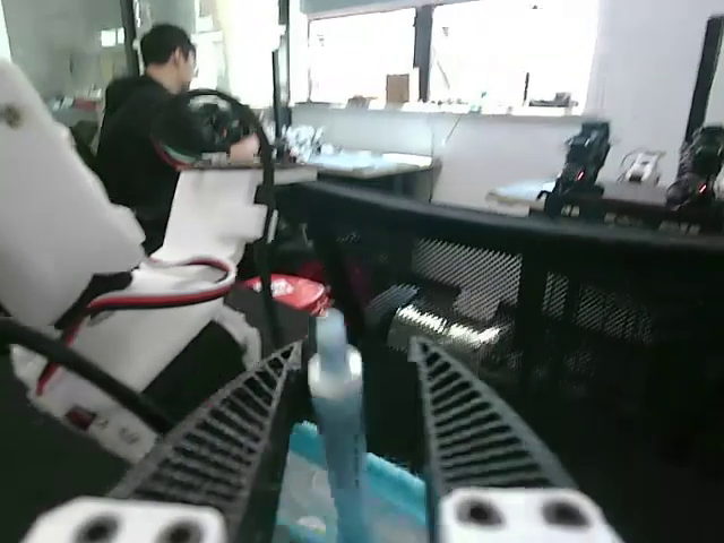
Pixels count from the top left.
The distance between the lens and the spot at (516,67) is 280.0 cm.
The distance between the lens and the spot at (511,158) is 292.6 cm.
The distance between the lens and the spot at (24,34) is 274.7 cm.
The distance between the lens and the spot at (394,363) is 54.2 cm.
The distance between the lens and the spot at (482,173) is 304.6 cm.
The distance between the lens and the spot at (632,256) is 40.6 cm.
